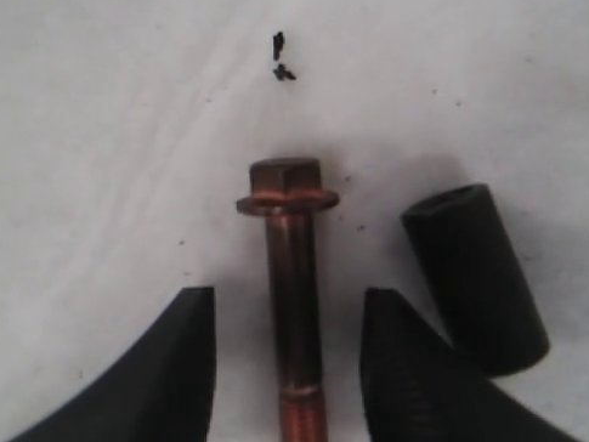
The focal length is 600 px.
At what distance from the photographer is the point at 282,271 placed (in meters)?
0.12

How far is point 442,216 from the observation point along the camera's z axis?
0.366 ft

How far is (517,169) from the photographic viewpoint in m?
0.13

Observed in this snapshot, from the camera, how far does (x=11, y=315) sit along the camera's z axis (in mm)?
132

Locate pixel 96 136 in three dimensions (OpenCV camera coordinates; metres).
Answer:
(-0.043, -0.018, 0.128)

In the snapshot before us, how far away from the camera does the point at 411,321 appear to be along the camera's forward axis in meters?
0.10

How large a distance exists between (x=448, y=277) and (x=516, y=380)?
0.110ft

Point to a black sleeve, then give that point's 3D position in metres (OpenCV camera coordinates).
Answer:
(476,276), at (0.034, 0.010, 0.113)

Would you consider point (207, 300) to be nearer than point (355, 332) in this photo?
Yes

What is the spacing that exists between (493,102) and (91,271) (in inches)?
3.68

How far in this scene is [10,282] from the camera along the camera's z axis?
131 millimetres

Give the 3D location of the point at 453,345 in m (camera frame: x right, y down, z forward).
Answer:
(0.032, 0.025, 0.123)

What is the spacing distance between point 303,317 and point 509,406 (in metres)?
0.05

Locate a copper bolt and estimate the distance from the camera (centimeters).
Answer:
[293,307], 11.7 centimeters

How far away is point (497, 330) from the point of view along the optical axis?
4.51 inches

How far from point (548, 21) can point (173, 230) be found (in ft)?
0.30

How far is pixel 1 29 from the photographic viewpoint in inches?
4.99
